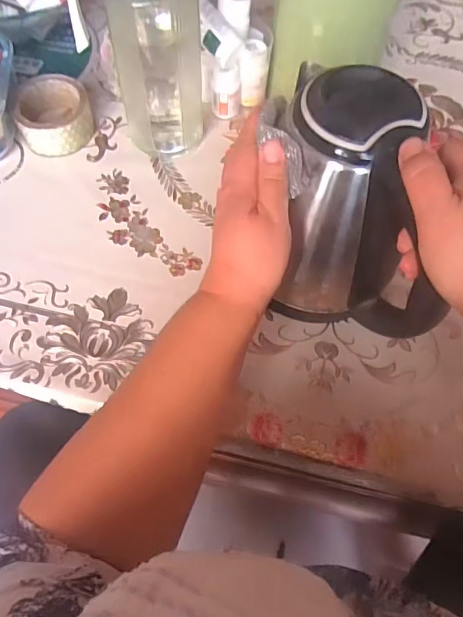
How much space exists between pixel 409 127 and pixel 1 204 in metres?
0.42

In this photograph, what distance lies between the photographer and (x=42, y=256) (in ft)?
1.53

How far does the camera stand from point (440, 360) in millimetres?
428

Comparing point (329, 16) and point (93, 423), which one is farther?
point (329, 16)

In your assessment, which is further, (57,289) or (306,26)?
(306,26)

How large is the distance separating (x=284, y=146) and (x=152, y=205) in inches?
8.69

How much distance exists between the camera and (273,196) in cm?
31.6

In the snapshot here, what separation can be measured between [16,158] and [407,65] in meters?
0.52

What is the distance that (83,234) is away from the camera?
0.48m

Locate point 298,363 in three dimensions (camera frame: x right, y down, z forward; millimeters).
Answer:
(62, 51, 423)

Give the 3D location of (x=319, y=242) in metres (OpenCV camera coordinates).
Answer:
(0.074, -0.055, 0.388)

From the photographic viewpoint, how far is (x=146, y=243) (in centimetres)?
48.1

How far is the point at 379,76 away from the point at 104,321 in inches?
11.96

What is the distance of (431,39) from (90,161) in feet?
1.65

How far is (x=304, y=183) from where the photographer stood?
0.32 m

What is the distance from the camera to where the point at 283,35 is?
523mm

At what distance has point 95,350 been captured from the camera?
1.388 ft

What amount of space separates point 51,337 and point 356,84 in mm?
329

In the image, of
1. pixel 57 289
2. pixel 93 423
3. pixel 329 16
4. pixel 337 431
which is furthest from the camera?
pixel 329 16

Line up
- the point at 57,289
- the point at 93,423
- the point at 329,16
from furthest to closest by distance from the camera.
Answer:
the point at 329,16 > the point at 57,289 > the point at 93,423

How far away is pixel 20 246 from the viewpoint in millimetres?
473

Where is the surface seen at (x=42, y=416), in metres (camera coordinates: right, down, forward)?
(-0.179, 0.103, 0.422)

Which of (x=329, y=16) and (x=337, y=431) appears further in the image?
(x=329, y=16)
